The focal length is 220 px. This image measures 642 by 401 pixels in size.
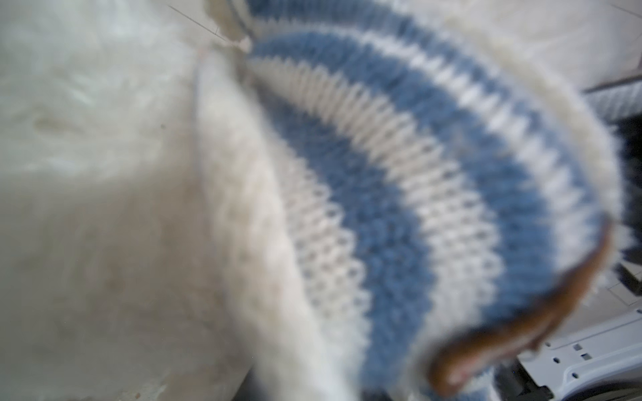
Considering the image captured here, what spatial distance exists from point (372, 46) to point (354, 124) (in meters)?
0.015

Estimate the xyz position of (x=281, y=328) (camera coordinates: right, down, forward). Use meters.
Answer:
(-0.006, 0.024, 0.050)

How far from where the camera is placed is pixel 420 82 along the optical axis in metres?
0.047

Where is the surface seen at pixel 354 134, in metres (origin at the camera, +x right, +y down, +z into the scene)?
(0.010, -0.017, 0.051)

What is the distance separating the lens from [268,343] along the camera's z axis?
0.163 ft

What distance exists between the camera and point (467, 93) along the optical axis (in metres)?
0.047

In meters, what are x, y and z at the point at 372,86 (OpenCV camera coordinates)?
(0.013, -0.025, 0.048)

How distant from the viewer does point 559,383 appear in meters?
0.291

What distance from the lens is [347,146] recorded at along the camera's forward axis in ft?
0.171

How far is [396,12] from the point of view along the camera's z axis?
0.049 m

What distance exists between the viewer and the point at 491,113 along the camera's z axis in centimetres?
4.7

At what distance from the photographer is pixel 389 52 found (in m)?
0.047

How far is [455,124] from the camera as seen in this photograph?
0.047 metres
